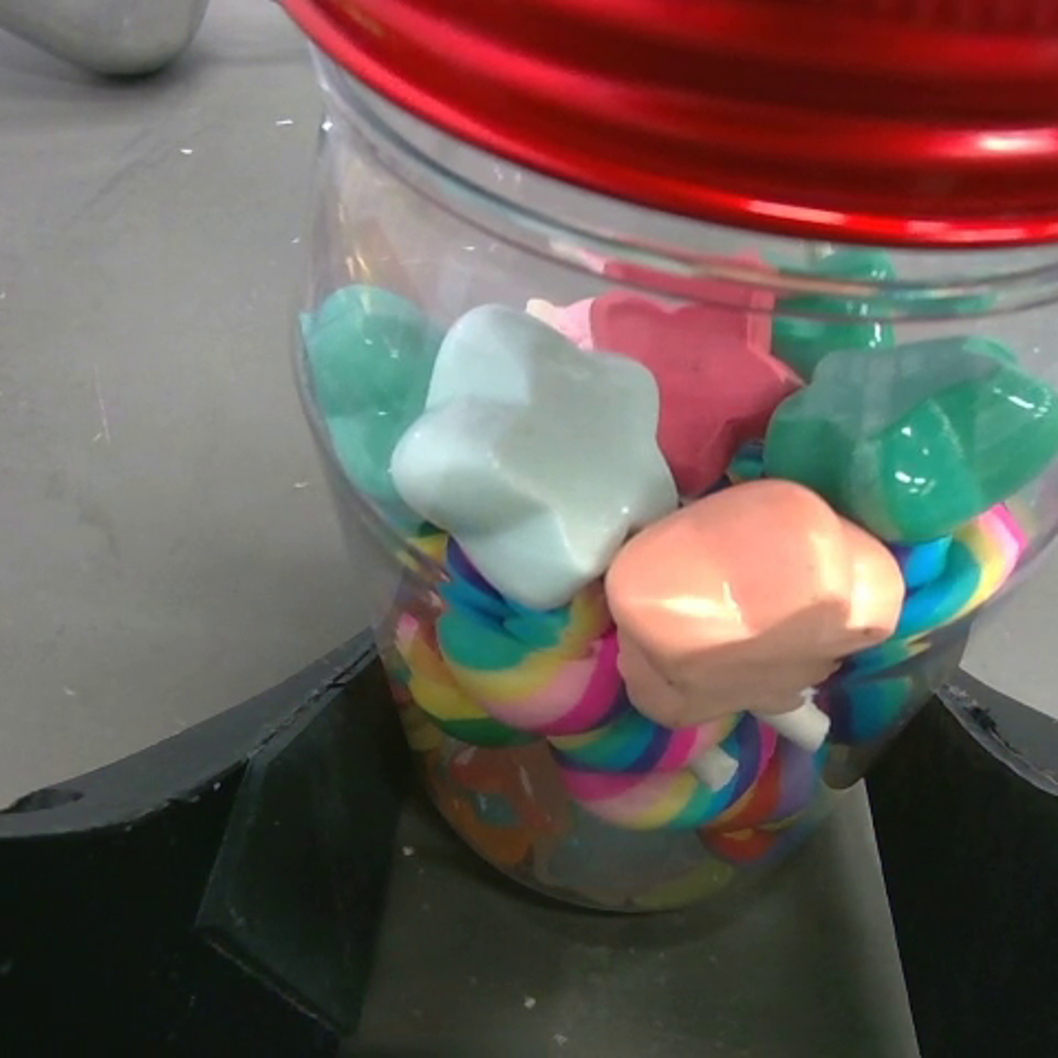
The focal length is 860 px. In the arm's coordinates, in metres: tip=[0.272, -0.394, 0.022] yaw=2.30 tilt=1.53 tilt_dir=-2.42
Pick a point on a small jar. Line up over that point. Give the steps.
Small jar: pixel (697, 424)
Going straight down, the gripper lands at: (630, 669)
Gap right in the image ≈ 0.000 m
Gap up in the image ≈ -0.029 m, after correcting for the viewing angle (in raw pixels, the point is above the landing spot)
Image right, in the arm's axes = (cos(yaw), sin(yaw)) = (cos(2.30), sin(2.30)) = (-0.666, 0.746)
Image up, in the arm's axes = (-sin(yaw), cos(yaw)) = (-0.746, -0.666)
Move = gap right × image right + gap up × image up = 0.000 × (-0.666, 0.746) + (-0.029) × (-0.746, -0.666) = (0.022, 0.019) m
Target = tip + move = (0.272, -0.394) + (0.022, 0.019) = (0.294, -0.375) m
Distance to move = √(0.022² + 0.019²) = 0.029 m
Lined up before moving (within 0.02 m)? 0.029 ≥ 0.02, so no
